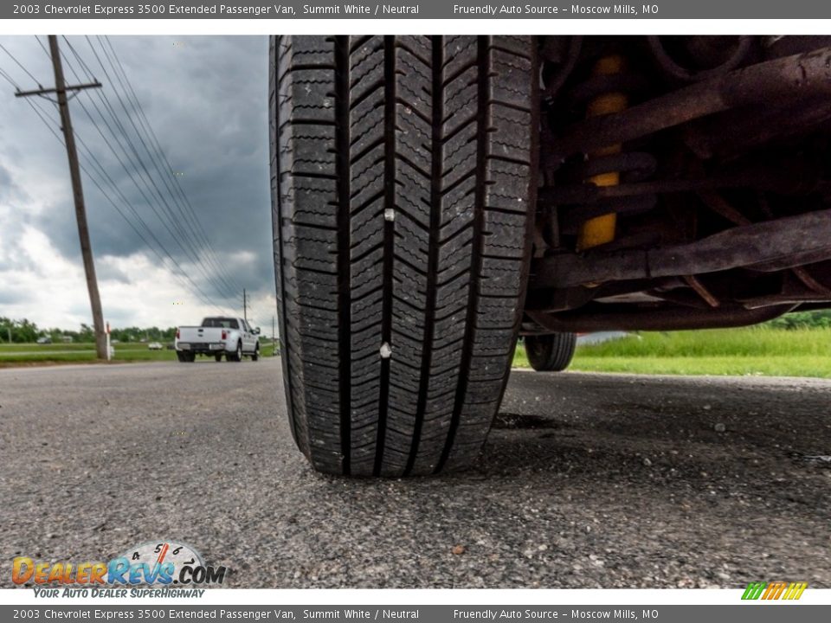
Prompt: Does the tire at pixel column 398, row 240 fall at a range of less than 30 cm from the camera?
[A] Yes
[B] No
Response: B

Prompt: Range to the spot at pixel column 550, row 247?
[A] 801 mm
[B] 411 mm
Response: A

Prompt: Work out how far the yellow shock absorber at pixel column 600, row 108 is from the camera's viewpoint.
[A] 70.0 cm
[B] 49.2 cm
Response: A

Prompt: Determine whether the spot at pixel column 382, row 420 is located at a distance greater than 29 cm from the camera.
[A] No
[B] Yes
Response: B

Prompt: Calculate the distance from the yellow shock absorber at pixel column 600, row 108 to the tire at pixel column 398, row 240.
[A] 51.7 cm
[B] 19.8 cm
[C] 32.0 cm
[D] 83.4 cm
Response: C

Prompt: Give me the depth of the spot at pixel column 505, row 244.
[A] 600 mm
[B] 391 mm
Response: A

